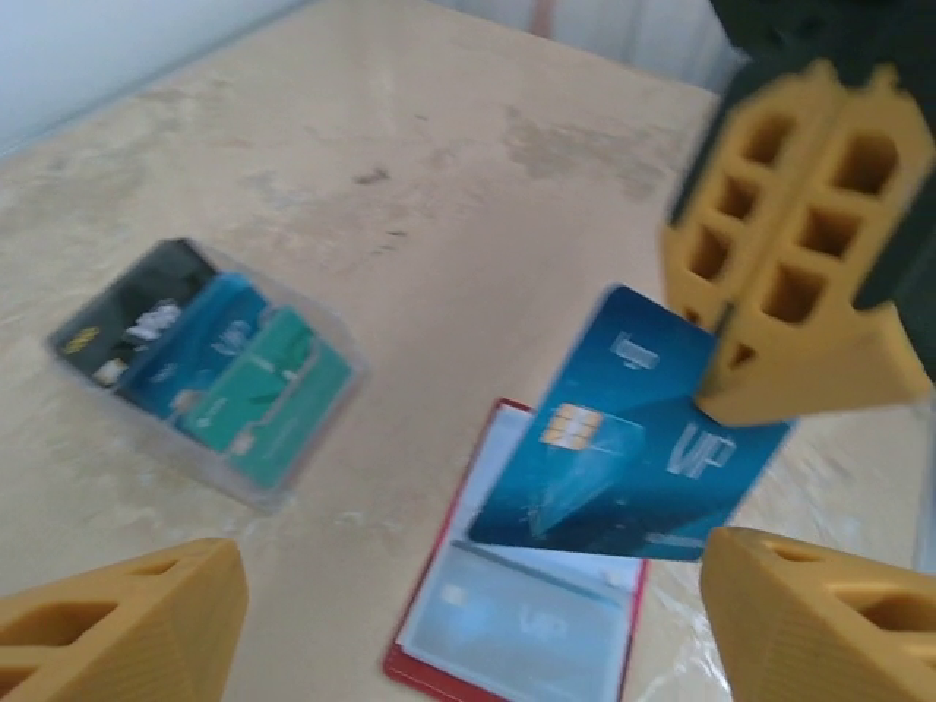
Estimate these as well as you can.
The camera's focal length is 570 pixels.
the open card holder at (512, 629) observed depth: 26.4cm
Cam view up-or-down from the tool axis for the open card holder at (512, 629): down
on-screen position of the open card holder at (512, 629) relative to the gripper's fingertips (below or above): below
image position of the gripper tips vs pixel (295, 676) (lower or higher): higher
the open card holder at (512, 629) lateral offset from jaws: 2.2cm to the right
